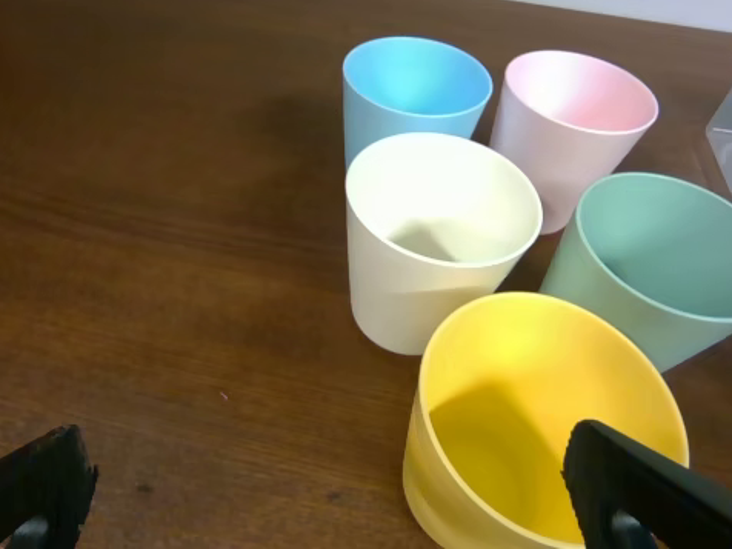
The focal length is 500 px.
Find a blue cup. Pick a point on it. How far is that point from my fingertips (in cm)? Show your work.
Where the fingertips would meet: at (329, 450), depth ≈ 9.5 cm
Blue cup: at (415, 82), depth ≈ 28.5 cm
Ahead = object depth - fingertip depth = 28.5 - 9.5 = 19.0 cm
Right of the fingertips ≈ 4.7 cm
Down from the fingertips ≈ -14.3 cm
Distance = √(ahead² + right² + down²) = √(19.0² + 4.7² + (-14.3)²) = 24.2 cm
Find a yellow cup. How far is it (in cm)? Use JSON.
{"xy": [532, 366], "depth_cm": 18.4}
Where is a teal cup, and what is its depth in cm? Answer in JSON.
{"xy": [668, 263], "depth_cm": 23.1}
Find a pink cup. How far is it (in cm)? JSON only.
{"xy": [580, 108], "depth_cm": 28.6}
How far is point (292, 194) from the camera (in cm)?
31.6
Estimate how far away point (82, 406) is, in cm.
22.0
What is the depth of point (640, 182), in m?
0.210
